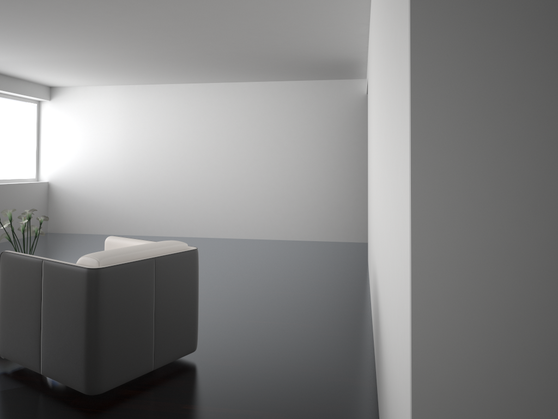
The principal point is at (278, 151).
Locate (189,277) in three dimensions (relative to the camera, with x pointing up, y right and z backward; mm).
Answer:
(-740, -526, -2831)

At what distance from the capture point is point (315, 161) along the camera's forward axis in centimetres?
747

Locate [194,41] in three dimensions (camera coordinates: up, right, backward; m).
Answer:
(1.19, -0.92, -5.20)

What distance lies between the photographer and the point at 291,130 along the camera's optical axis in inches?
297

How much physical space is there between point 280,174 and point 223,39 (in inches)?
117

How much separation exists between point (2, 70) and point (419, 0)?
734 centimetres

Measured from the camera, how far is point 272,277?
500 cm

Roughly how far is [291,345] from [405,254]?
246 centimetres

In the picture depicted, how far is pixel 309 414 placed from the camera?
2247 millimetres

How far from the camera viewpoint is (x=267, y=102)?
7.62 metres

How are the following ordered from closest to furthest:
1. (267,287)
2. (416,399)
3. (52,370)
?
1. (416,399)
2. (52,370)
3. (267,287)

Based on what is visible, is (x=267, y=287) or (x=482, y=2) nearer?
(x=482, y=2)

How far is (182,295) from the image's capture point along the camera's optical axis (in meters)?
2.78

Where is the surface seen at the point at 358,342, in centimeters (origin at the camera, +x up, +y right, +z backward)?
(-126, 52, -316)

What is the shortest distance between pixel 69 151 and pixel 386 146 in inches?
302

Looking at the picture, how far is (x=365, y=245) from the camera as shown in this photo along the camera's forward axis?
7067 millimetres

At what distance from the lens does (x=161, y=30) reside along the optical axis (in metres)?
4.78

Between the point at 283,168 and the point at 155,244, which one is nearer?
the point at 155,244

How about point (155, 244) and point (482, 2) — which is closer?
point (482, 2)

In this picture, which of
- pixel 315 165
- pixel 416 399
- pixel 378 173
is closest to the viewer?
pixel 416 399

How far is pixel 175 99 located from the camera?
310 inches

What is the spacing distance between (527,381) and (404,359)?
21 centimetres

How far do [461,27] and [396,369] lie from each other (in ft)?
2.59
